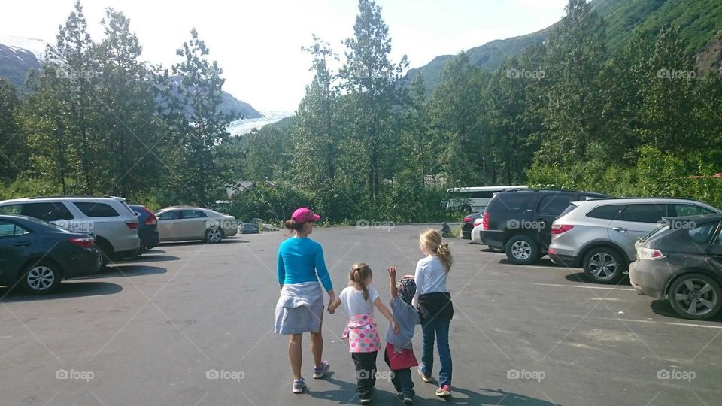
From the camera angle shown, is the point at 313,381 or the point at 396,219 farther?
the point at 396,219

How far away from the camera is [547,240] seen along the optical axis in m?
14.2

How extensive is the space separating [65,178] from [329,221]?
57.7 feet

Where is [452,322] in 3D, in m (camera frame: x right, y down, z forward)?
(1.34, 1.75, 7.98)

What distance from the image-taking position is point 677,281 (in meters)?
8.27

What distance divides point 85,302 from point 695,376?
30.8 ft

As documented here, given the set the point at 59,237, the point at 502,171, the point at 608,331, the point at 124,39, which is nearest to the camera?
the point at 608,331

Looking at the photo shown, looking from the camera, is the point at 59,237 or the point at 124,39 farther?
the point at 124,39

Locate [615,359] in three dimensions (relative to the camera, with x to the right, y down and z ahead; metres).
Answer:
(2.92, 1.80, 6.27)

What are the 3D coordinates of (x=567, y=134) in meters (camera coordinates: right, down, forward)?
(17.76, -5.85, 46.94)

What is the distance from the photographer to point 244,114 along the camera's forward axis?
1706 inches

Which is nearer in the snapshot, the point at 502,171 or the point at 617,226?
the point at 617,226

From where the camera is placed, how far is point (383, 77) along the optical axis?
45.9 m

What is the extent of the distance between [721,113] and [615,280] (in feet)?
134

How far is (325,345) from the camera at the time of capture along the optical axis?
6.87m

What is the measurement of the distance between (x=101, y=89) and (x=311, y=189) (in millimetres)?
17703

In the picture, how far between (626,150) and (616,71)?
7.28 m

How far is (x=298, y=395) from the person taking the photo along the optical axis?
5207 mm

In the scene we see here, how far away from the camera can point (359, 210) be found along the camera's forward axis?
4106 cm

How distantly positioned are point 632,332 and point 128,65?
35.2m

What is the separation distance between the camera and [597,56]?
46.6m

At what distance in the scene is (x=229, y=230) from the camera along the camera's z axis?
2406cm

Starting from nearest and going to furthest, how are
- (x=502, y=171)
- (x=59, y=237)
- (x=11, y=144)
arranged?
1. (x=59, y=237)
2. (x=11, y=144)
3. (x=502, y=171)
